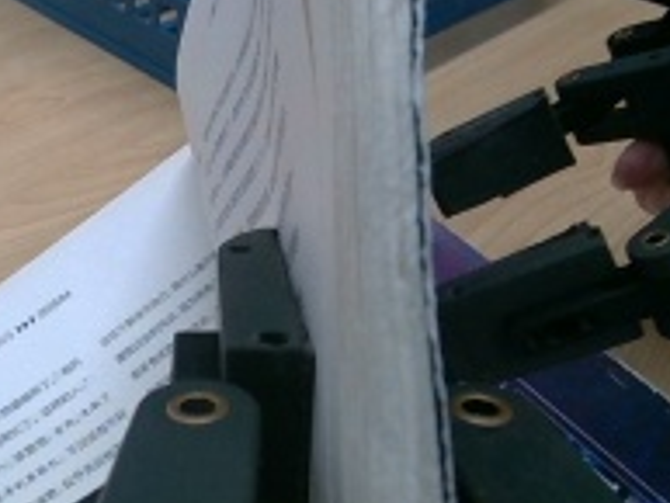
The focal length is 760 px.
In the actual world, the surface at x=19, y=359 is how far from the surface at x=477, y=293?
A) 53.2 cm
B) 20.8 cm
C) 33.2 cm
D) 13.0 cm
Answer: D)
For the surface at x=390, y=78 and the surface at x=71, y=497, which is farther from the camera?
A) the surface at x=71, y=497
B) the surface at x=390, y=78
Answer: A)
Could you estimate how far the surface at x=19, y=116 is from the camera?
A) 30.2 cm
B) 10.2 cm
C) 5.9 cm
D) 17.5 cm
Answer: A)
